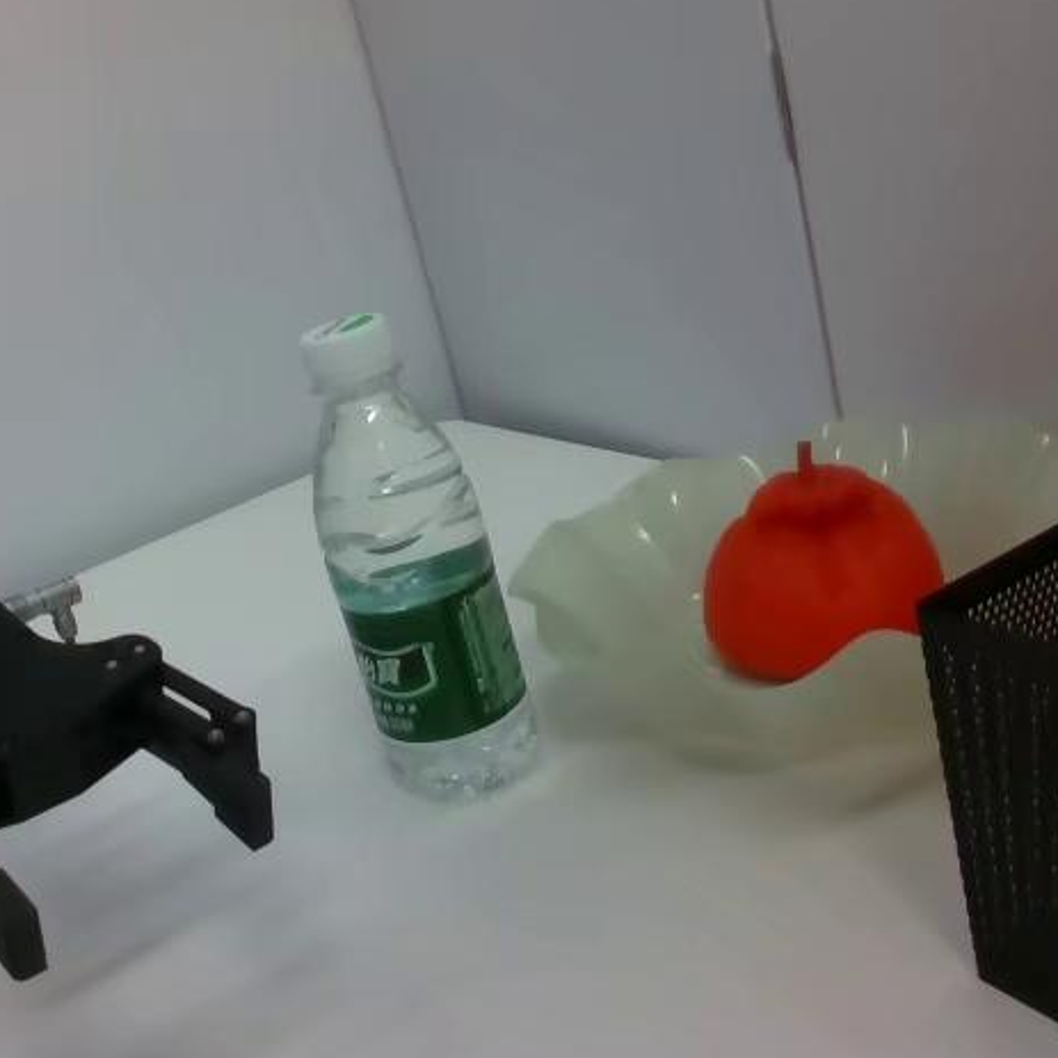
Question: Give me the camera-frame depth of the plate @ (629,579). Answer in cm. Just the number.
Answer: 58.6

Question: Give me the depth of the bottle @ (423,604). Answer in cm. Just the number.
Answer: 48.1

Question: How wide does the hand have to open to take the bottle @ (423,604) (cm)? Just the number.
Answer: 5.8

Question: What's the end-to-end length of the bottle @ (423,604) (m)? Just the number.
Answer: 0.181

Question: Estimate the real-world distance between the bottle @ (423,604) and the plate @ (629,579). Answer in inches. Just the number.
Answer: 5.5

